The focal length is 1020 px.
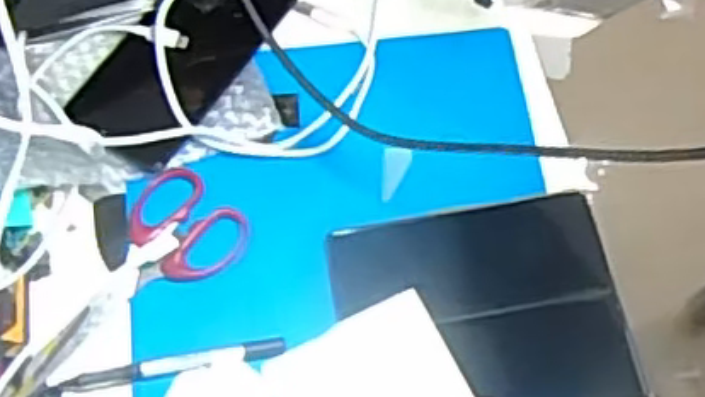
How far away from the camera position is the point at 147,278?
59.0cm

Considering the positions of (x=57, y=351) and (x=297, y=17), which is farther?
(x=297, y=17)

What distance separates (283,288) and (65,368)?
130 millimetres

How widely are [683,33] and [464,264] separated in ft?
4.09

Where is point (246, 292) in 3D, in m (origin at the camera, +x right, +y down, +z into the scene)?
(-0.062, 0.054, 0.594)

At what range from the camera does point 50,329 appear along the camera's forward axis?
58.3 centimetres

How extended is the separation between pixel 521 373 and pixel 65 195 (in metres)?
0.29

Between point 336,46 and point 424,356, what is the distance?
0.21m

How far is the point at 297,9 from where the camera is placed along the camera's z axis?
2.183ft

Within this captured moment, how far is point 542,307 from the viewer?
0.59m

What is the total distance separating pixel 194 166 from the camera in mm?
622

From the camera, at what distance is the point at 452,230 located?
0.61 meters

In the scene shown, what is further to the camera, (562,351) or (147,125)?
(147,125)

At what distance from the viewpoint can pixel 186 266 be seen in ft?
1.95

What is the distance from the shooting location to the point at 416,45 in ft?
2.17

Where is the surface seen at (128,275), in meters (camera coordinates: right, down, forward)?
(-0.129, 0.044, 0.586)

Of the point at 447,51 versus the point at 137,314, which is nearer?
the point at 137,314

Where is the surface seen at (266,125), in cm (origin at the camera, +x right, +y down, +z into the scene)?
(-5.4, -4.6, 63.3)

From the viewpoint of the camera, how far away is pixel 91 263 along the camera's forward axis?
59.7 centimetres

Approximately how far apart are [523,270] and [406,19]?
183 mm

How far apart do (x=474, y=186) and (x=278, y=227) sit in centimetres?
12.1
